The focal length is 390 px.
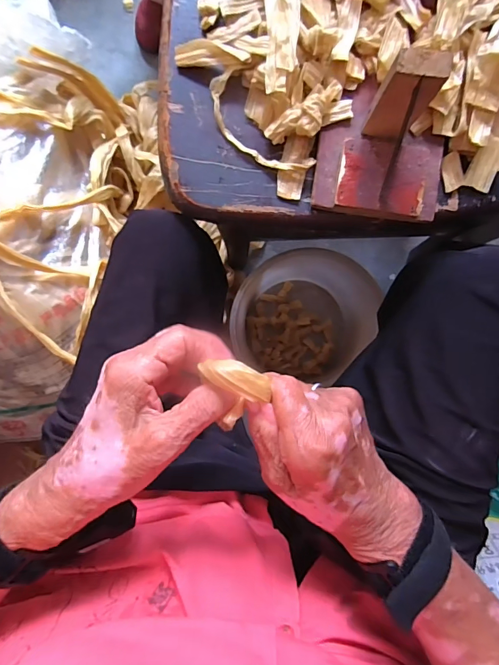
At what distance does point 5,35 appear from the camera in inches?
22.45

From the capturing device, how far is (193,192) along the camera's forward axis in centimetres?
39.2

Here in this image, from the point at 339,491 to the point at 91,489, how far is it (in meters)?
0.14

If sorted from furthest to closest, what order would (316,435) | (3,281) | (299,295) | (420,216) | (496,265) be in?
(299,295) → (3,281) → (420,216) → (496,265) → (316,435)

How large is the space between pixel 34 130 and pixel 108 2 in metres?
0.46

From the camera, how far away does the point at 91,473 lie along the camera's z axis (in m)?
0.21

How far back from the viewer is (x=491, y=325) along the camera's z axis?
0.33 meters

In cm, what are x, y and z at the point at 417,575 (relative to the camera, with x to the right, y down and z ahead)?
(9.9, 14.3, 23.2)

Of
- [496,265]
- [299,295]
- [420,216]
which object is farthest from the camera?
[299,295]

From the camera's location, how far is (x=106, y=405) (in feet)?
0.71

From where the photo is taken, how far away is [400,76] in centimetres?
29.9

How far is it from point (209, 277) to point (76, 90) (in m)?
0.46

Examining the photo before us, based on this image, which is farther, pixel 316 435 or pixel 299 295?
pixel 299 295

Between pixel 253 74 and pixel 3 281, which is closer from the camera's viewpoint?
pixel 253 74

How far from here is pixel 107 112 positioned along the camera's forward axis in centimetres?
67.5

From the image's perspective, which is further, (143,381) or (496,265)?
(496,265)

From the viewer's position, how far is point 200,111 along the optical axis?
399 mm

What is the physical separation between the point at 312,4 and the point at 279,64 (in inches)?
3.00

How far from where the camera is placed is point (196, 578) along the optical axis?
0.856 ft

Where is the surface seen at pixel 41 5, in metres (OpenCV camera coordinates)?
(-0.300, -0.473, 0.568)

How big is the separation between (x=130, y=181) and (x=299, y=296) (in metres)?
0.38

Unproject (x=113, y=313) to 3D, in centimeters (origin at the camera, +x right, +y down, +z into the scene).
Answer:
(-13.0, -1.8, 37.5)

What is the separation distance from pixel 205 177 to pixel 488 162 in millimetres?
278
